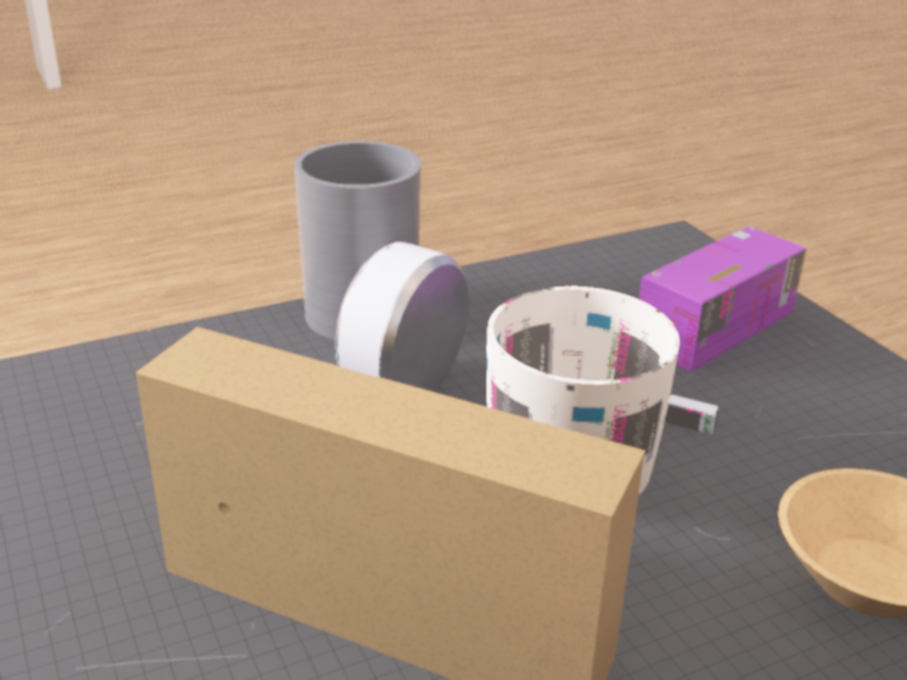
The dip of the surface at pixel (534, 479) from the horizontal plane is 0°.
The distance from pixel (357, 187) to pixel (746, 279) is 23.0 centimetres.
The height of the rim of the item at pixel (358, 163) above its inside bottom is 9.8 centimetres.
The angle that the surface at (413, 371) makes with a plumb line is 0°.
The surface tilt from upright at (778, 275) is 0°.
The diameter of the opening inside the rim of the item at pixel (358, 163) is 6.6 centimetres.
